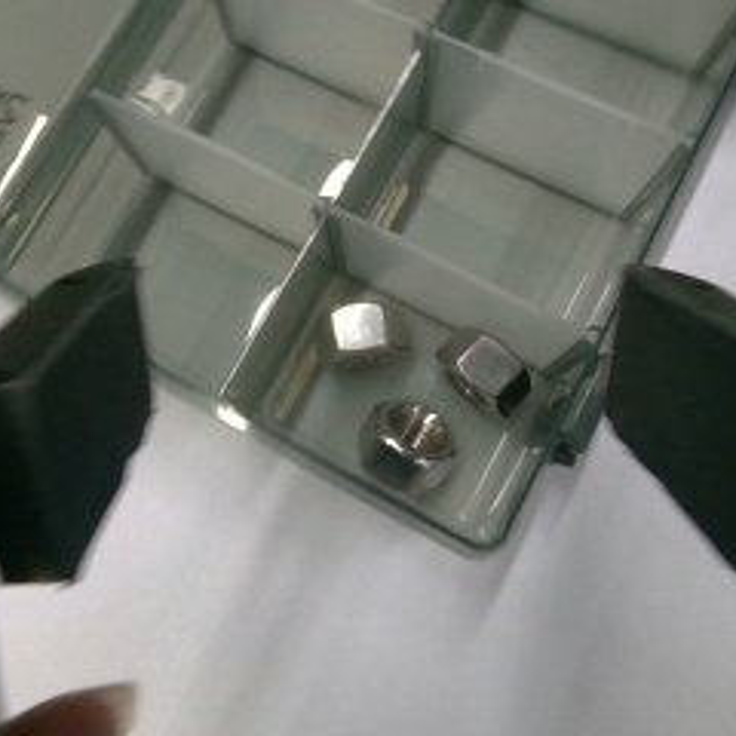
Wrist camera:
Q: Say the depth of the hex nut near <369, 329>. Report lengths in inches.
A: 6.8
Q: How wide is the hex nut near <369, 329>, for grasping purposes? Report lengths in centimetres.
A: 2.0
